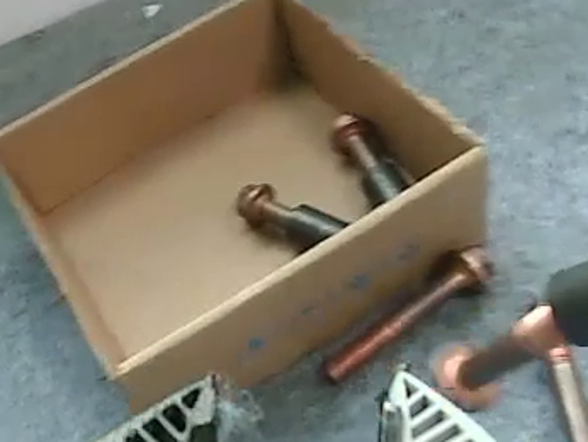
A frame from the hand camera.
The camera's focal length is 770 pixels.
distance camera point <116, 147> 36.2 cm
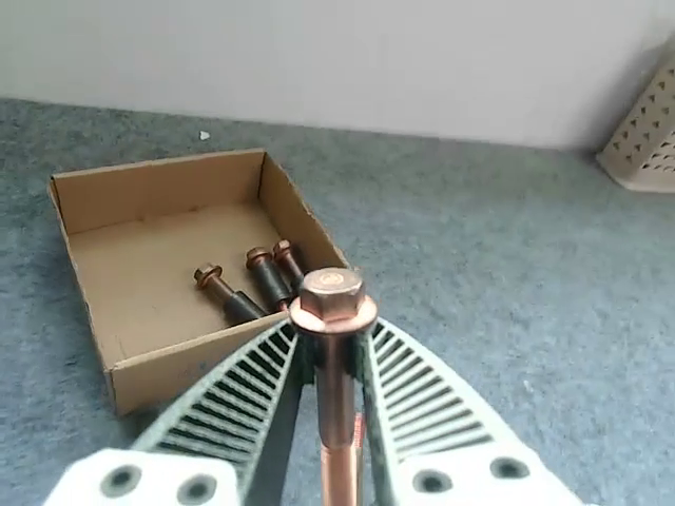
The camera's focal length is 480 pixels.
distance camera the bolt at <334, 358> 11.2 cm
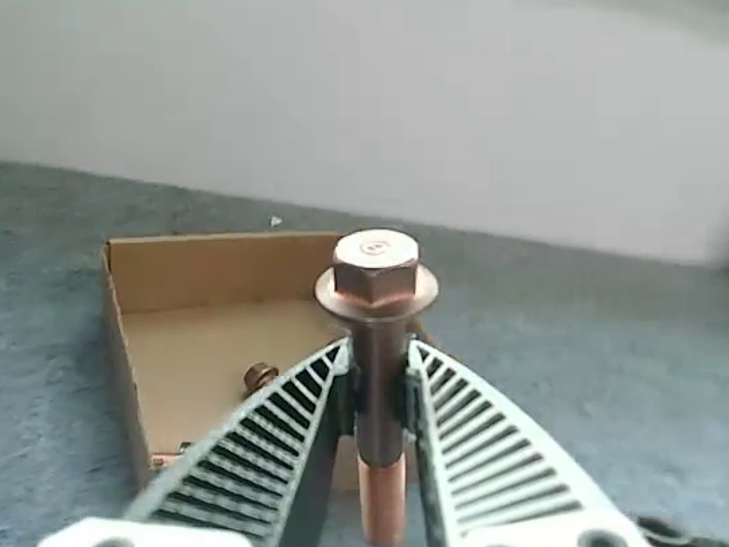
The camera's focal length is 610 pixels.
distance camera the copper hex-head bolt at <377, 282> 10.5 cm
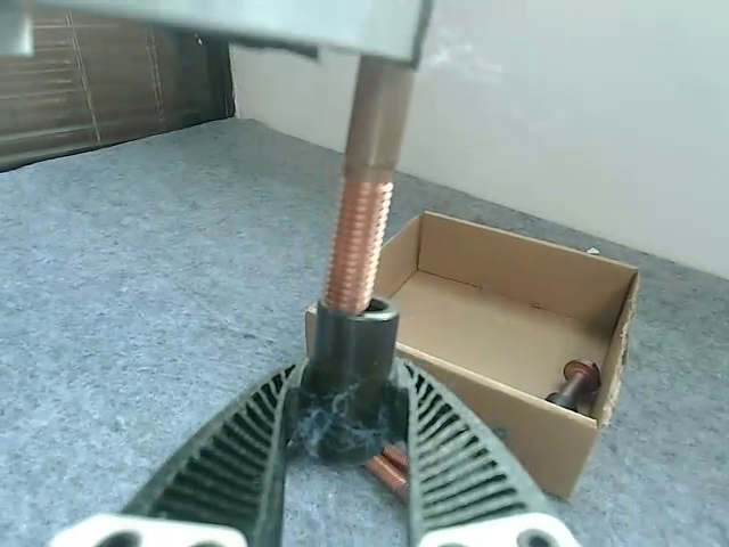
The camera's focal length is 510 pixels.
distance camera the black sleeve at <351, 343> 10.4 cm
